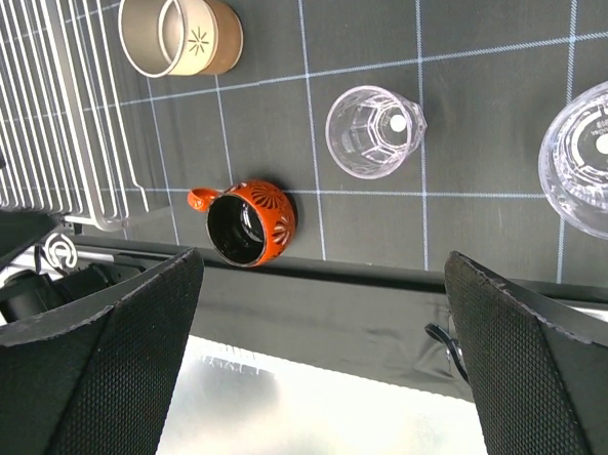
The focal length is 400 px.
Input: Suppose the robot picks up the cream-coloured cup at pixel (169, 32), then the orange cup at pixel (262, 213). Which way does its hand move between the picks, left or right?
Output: right
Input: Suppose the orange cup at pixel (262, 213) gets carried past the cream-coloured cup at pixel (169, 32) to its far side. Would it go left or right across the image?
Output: left
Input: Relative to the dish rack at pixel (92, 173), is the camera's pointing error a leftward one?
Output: no
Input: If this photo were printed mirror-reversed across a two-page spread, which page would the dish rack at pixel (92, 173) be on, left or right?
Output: right
